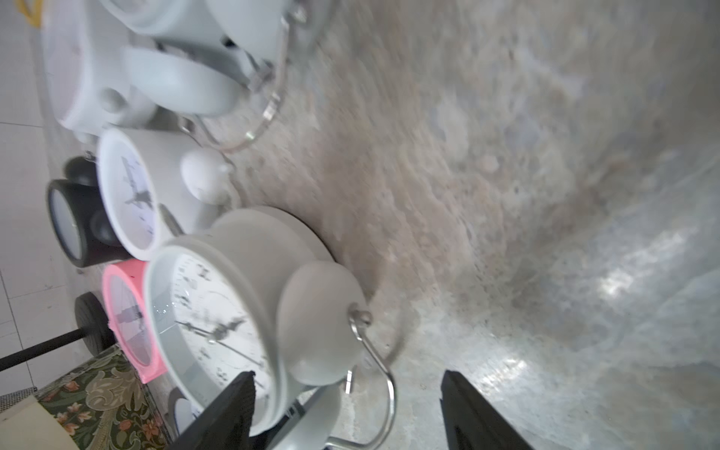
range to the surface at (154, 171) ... 152 millimeters
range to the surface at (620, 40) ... 71 millimeters
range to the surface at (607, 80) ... 74 millimeters
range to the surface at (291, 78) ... 130 millimeters
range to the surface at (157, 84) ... 116 millimeters
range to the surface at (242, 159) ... 161 millimeters
